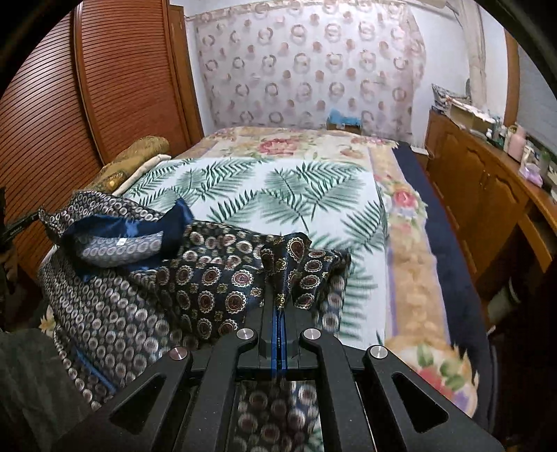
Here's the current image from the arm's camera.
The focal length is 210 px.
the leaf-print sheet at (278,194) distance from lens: 0.36m.
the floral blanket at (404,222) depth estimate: 0.69m.
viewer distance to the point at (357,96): 1.66m.
